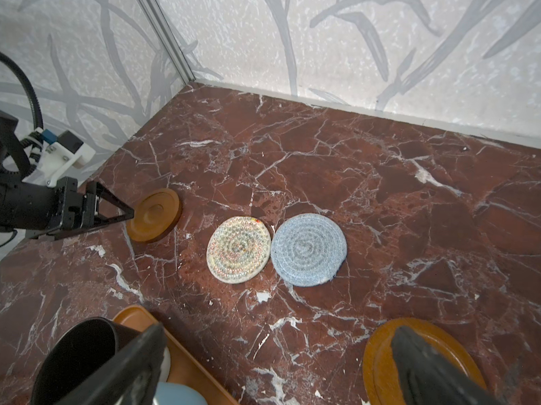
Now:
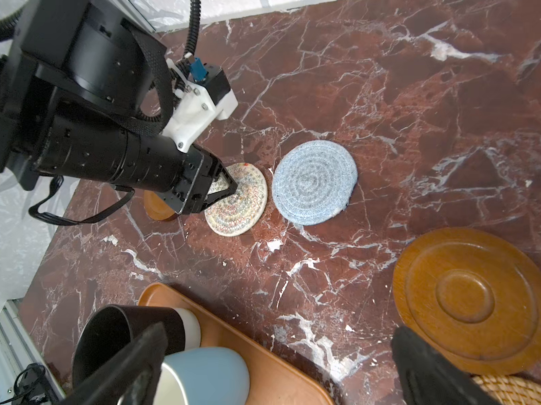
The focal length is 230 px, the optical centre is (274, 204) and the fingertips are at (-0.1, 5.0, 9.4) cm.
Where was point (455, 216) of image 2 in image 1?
[420, 309]
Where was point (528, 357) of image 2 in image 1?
out of view
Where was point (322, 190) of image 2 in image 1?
[315, 258]
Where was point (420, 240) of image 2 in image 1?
[390, 324]
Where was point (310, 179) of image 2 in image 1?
[306, 245]
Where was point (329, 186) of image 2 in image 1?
[321, 256]
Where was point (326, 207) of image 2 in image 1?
[316, 274]
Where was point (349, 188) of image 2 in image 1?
[338, 263]
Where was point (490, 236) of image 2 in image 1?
[445, 334]
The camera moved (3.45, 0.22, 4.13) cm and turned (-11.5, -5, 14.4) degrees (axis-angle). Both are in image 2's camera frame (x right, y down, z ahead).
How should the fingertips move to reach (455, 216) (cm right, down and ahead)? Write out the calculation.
Match in image 1: (420, 309)
Lens distortion: small
Corrected for the turn = (420, 309) rotated by (11.5, 5, -14.4) degrees = (457, 221)
Parallax in y = 221 − 216 = 5 px, too small to triangulate
Depth ≈ 22.2 cm
Right of the camera = (x − centre x) × depth / focal length = (455 − 274) × 22.2 / 230 = 17.5 cm
Down from the camera = (y − centre y) × depth / focal length = (216 − 204) × 22.2 / 230 = 1.2 cm
Offset = (right, down, depth) − fingertips = (17.5, 1.2, 22.2) − (-0.1, 5.0, 9.4) = (17.6, -3.8, 12.8) cm
Between the fingers? no
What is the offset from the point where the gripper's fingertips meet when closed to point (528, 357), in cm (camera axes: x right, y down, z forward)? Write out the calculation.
Match in image 1: out of view, so can't triangulate
Depth ≈ 17.2 cm
Right of the camera ≈ 19.1 cm
Down from the camera ≈ 10.7 cm
Offset = (right, down, depth) − fingertips = (19.1, 10.7, 17.2) − (-0.1, 5.0, 9.4) = (19.2, 5.7, 7.8) cm
Between the fingers? no
